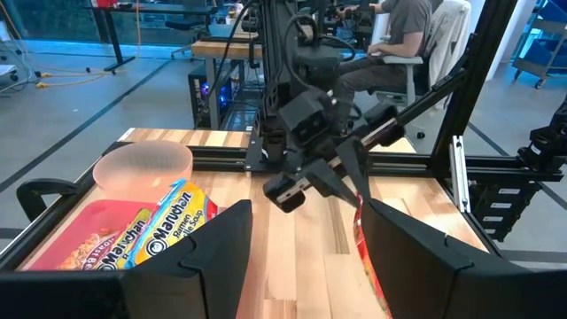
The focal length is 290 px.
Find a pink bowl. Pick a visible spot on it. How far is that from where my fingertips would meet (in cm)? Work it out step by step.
Where the fingertips would meet: at (311, 212), depth: about 11.0 cm
Pink bowl: at (136, 172), depth: about 56.2 cm
Ahead = object depth - fingertip depth = 56.2 - 11.0 = 45.2 cm
Right of the fingertips: about -30.2 cm
Down from the fingertips: about 0.0 cm
Total distance = sqrt(ahead^2 + right^2 + down^2) = sqrt(45.2^2 + (-30.2)^2 + 0.0^2) = 54.4 cm
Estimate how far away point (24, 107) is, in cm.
284.2
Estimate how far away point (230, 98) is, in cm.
262.5
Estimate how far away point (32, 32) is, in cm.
427.6
